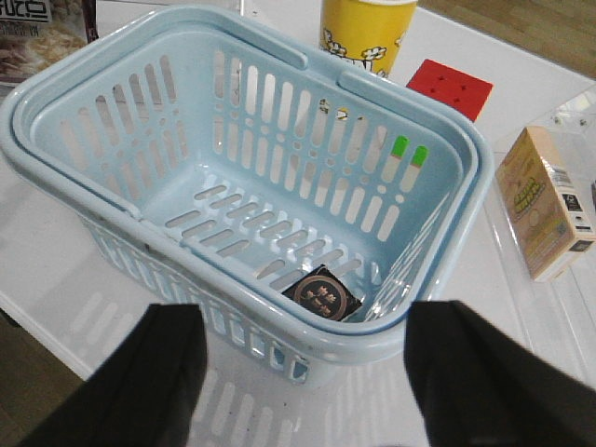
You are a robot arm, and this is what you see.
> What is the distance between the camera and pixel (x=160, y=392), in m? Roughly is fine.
0.08 m
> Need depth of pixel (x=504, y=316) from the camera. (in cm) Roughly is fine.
47 cm
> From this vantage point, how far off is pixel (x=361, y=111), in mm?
385 mm
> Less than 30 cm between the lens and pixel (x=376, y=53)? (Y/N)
N
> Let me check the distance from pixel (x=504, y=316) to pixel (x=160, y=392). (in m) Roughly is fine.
0.46 m
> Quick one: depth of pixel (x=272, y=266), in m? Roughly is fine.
0.46 m
